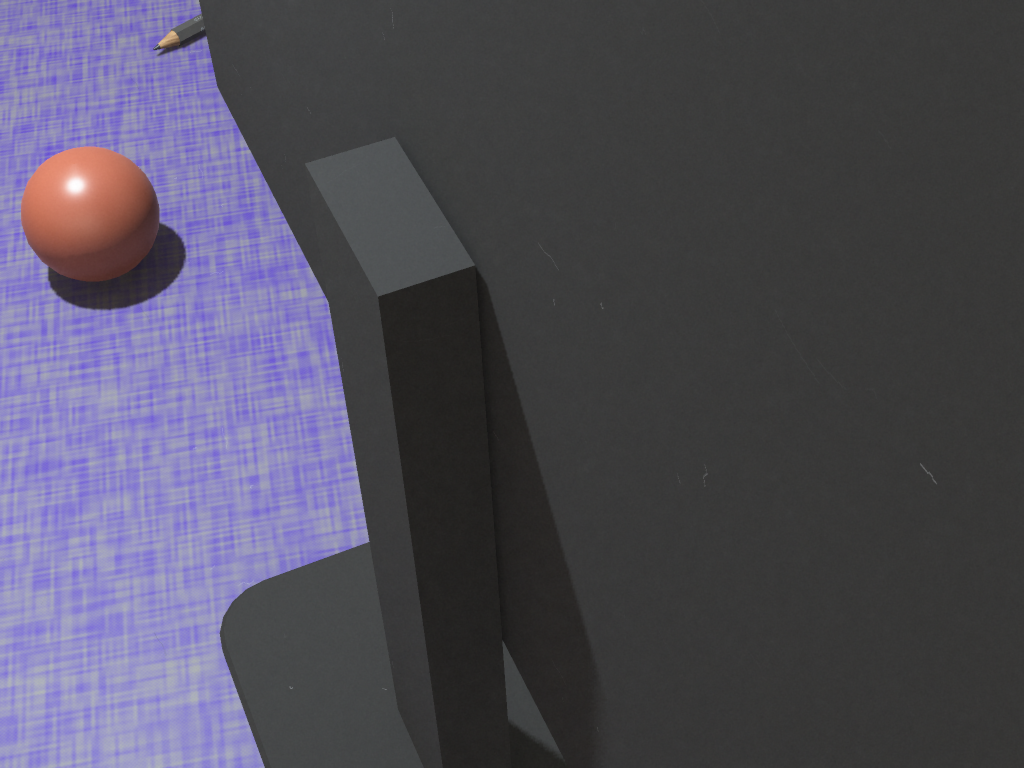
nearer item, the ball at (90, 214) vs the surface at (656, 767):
the surface at (656, 767)
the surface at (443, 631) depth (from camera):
47.4 cm
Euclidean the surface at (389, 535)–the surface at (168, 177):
42.7 cm
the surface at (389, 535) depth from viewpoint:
47.3 cm
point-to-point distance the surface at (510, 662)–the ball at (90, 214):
30.4 cm
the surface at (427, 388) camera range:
39.6 cm
